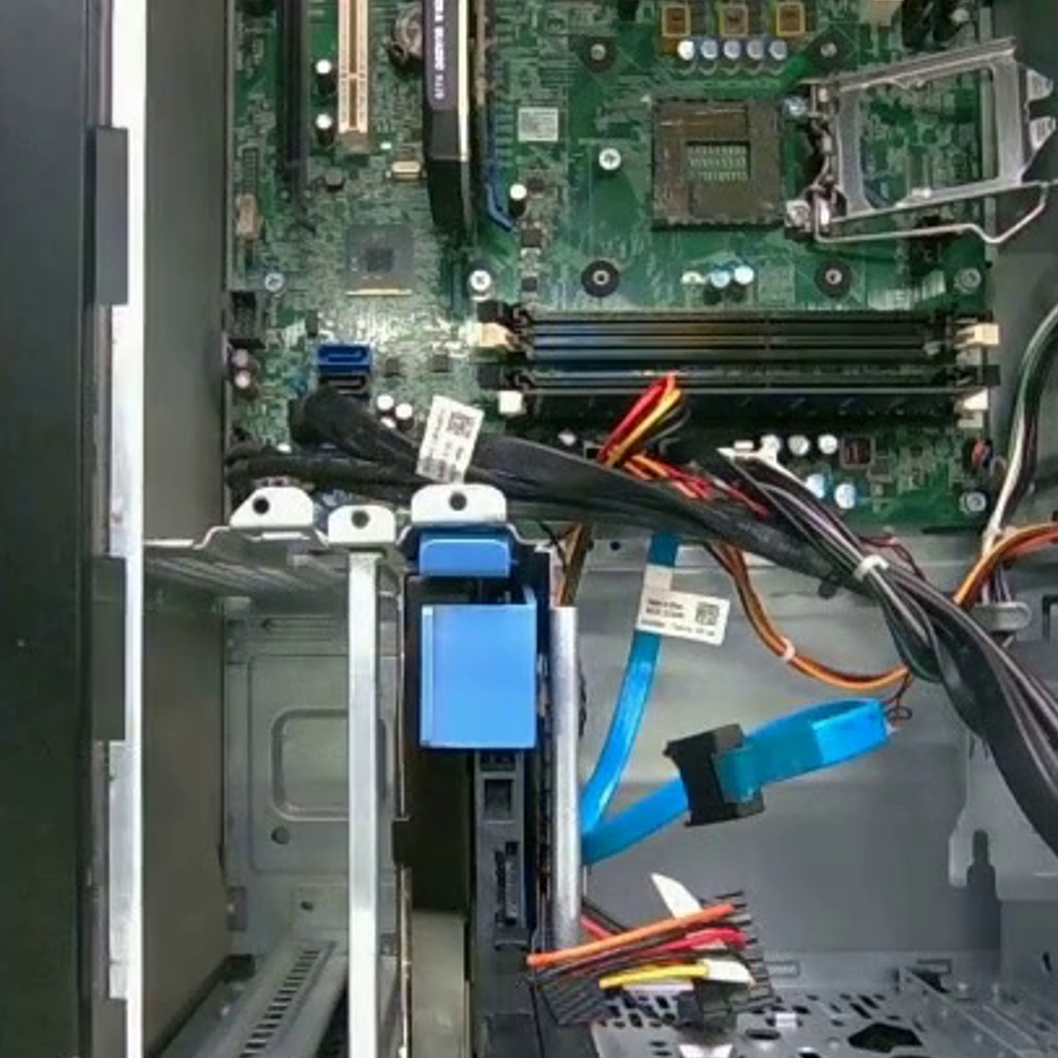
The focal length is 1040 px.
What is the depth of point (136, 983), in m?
0.179
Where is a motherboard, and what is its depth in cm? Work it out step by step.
Location: (517, 204)
Endpoints: (230, 260), (988, 260)
Apparent size = 988 - 230 = 758 px
True size ≈ 24.5 cm
Depth = focal length · true size / apparent size = 1040 · 24.5 / 758 = 33.6 cm
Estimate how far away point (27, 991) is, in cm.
17.2
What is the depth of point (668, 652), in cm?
34.7
